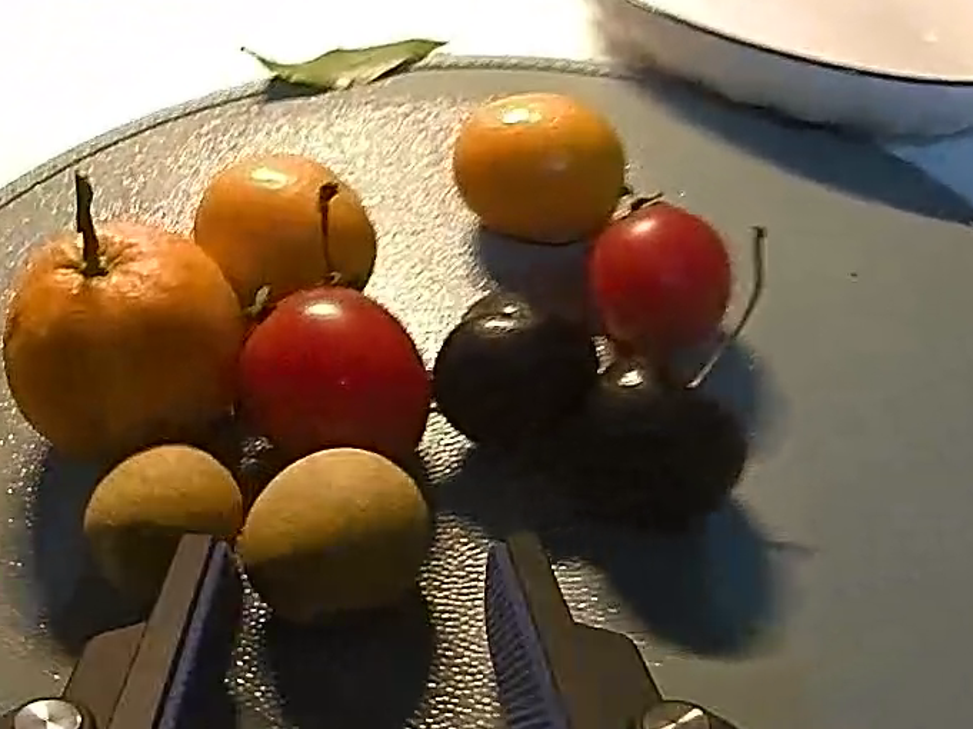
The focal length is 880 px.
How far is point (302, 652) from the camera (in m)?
0.13
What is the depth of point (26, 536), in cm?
15.0
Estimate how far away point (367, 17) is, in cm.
28.3
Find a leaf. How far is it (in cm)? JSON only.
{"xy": [342, 60], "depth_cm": 25.8}
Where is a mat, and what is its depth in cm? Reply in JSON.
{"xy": [942, 608], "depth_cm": 11.7}
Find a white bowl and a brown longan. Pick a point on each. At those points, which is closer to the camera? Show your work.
White bowl: pixel (813, 0), depth ≈ 26.2 cm
Brown longan: pixel (335, 532), depth ≈ 12.1 cm
Compare the depths: 12.1 < 26.2
Answer: brown longan
